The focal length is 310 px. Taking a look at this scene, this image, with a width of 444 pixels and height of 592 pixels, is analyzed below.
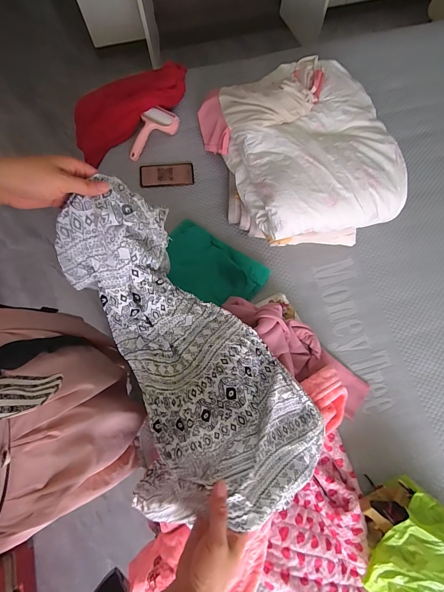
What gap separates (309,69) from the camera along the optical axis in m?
0.804

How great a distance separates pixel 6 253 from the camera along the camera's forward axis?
1375 mm

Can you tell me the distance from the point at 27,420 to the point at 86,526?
1117 mm

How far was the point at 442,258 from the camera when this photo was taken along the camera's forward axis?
2.778ft

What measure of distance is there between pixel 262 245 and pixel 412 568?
2.430 ft

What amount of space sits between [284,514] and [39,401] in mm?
578

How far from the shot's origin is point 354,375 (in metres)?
0.760

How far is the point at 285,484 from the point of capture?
46.2 centimetres

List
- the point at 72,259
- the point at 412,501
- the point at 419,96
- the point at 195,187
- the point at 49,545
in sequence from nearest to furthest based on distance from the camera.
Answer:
the point at 72,259
the point at 412,501
the point at 195,187
the point at 419,96
the point at 49,545

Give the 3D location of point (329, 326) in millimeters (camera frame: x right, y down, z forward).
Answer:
(280, 79, 799)

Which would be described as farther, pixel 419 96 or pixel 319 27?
pixel 319 27

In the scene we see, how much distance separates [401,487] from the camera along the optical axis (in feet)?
2.136

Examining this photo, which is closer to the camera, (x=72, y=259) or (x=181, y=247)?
(x=72, y=259)

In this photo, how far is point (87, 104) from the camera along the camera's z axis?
0.885 m

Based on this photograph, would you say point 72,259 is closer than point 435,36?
Yes

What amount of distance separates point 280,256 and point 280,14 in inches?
58.61

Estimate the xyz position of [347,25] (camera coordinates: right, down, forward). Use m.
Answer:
(0.632, -1.367, 1.552)

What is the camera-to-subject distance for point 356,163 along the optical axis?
28.86 inches

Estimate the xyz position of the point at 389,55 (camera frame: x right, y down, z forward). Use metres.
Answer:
(0.572, -0.819, 1.046)

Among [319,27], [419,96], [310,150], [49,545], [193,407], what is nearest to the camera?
[193,407]

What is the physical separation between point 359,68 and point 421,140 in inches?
13.33

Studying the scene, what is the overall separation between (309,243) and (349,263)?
0.402ft

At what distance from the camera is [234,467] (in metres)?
0.411
